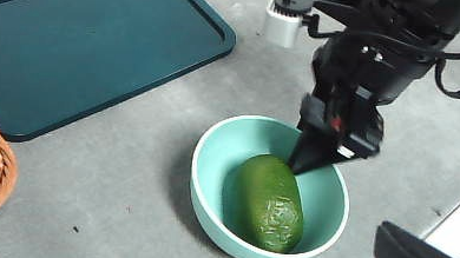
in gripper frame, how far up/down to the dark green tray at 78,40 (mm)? You'd move 42 mm down.
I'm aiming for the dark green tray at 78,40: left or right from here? Looks like left.
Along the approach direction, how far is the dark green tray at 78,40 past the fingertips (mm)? Still 386 mm.
